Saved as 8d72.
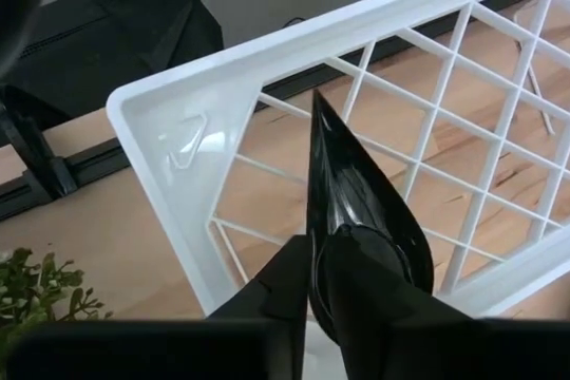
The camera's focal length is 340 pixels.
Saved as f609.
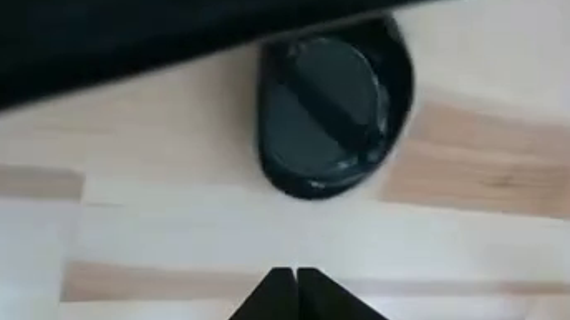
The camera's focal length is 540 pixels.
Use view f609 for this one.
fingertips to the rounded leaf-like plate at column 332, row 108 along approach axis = 5.3 cm
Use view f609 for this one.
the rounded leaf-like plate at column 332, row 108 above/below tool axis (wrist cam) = 2.9 cm up
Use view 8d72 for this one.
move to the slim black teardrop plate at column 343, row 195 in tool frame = 0.8 cm to the right; 1.6 cm up; 0.9 cm forward
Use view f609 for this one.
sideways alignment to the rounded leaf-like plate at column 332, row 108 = 1.3 cm to the right
